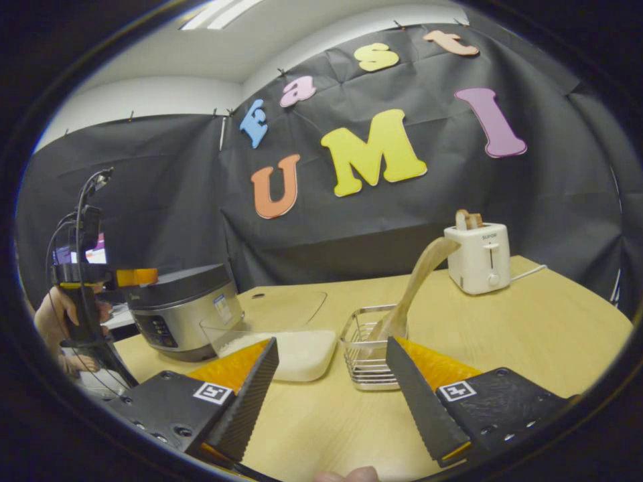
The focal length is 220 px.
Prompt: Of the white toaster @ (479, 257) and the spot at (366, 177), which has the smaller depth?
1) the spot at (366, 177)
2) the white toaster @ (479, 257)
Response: 2)

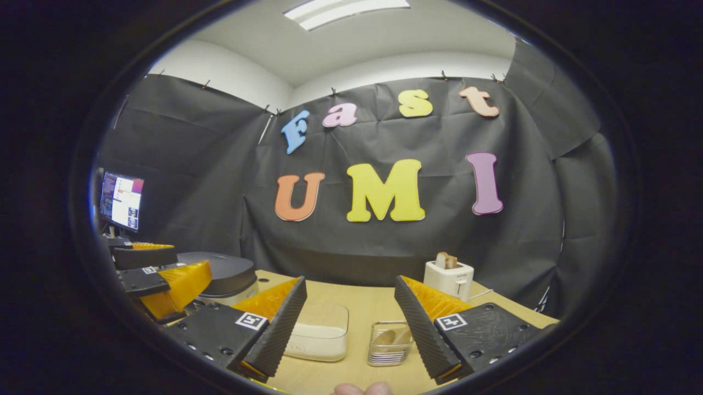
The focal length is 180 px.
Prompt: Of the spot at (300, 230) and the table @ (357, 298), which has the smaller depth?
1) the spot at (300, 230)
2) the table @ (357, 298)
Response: 2)

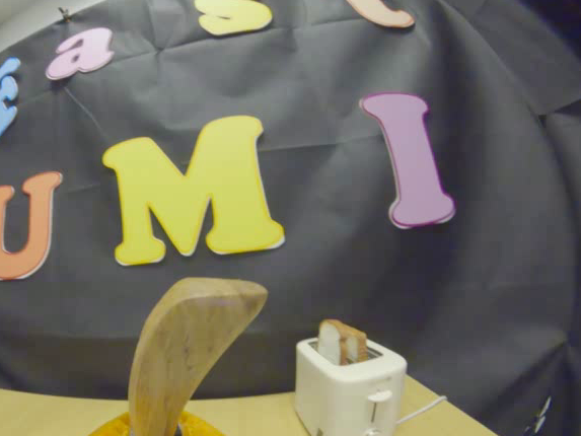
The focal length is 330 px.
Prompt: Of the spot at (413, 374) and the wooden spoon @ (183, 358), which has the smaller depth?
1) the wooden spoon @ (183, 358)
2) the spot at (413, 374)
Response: 1)

